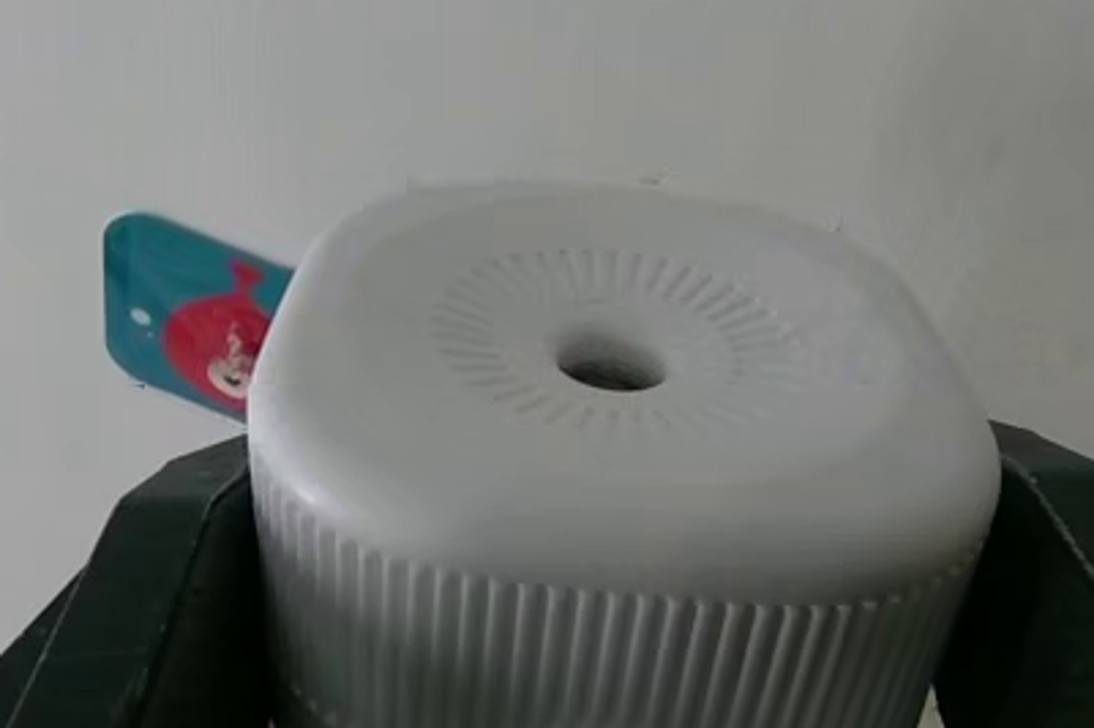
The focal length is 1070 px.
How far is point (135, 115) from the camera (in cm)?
24.3
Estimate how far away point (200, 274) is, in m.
0.273
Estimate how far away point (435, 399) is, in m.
0.074
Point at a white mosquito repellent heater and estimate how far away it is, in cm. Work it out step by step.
Position in the image: (623, 470)
Opposite edges: (263, 541), (963, 580)
Size in pixels = √((963 − 263)² + (580 − 541)²) = 701 px
Actual size ≈ 4.8 cm
Distance from the camera = focal length × actual size ÷ size in pixels = 1070 × 4.8 ÷ 701 = 7.3 cm
